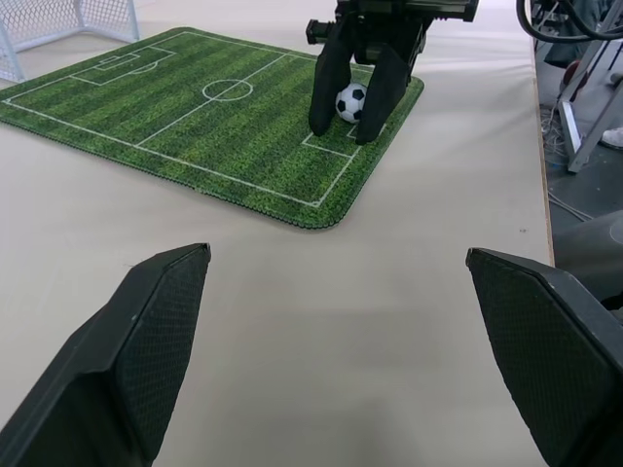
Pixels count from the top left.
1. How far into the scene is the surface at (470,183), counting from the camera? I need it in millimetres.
200 millimetres
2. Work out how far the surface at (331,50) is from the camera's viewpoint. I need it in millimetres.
224 millimetres
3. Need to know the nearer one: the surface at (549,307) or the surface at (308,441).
The surface at (549,307)
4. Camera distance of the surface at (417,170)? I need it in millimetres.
204 millimetres
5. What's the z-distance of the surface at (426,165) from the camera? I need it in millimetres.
208 millimetres
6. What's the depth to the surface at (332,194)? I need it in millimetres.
182 millimetres
